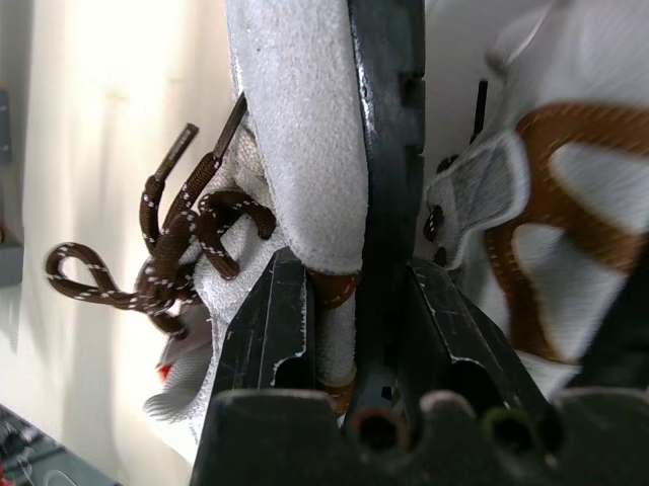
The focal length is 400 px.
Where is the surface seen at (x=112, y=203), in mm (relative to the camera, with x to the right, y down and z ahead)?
(-135, -24, 260)

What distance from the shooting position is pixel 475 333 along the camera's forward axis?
0.220 feet

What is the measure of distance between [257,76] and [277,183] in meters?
0.019

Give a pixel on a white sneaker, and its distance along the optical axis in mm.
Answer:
(304, 132), 68 mm

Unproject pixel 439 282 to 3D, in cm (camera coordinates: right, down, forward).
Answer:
(2.3, 0.8, 7.8)

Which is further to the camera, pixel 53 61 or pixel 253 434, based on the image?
pixel 53 61

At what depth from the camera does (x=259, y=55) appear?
0.224ft

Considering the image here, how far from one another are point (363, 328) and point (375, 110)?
1.70 inches

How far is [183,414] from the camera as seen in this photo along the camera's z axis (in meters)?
0.105

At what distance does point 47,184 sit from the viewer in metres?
0.288

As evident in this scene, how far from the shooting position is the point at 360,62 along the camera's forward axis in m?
0.066

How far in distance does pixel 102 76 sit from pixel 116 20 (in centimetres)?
3.4

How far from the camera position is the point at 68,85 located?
26.3cm

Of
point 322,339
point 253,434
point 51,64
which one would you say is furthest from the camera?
point 51,64

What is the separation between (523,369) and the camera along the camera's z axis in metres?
0.063

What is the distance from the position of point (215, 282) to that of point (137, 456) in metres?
0.249

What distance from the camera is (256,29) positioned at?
0.221 feet

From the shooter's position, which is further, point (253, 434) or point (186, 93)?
point (186, 93)
